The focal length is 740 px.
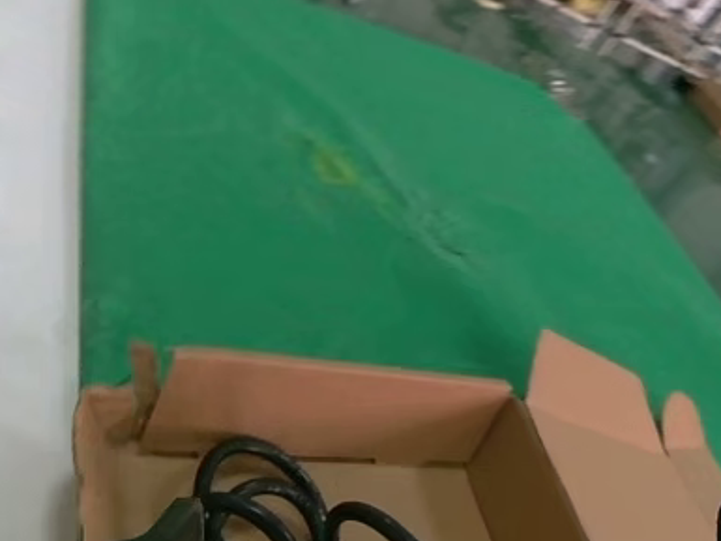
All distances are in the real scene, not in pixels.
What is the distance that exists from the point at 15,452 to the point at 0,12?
330 millimetres

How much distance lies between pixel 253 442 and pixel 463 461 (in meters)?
0.121

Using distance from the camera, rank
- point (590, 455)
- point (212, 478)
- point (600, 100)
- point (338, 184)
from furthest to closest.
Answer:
point (600, 100) > point (338, 184) > point (590, 455) > point (212, 478)

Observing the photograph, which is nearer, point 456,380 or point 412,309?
point 456,380

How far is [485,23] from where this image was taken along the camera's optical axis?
380.9 cm

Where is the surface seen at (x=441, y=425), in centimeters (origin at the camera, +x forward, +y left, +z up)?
(36.4, -4.0, -7.6)

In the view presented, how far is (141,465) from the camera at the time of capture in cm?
30.7

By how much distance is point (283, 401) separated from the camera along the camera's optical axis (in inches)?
12.56

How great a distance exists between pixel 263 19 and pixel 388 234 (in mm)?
271

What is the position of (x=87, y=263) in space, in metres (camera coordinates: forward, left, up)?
(0.371, 0.135, 0.004)

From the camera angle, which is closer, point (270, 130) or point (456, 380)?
point (456, 380)

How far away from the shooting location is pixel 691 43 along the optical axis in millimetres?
4785

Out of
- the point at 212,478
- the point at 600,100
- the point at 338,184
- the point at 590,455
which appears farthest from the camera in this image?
the point at 600,100

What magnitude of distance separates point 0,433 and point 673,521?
1.145 ft

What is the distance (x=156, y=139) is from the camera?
462 millimetres

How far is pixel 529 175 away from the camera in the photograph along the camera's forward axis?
0.694 m

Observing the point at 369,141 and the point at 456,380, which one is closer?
the point at 456,380

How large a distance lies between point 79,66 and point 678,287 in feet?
1.795

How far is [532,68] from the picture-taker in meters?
3.616

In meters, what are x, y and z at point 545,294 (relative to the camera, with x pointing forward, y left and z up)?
(0.551, -0.140, -0.018)

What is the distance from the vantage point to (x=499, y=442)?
14.69 inches

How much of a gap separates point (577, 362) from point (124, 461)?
0.253 meters

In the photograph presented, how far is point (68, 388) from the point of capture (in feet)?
1.066
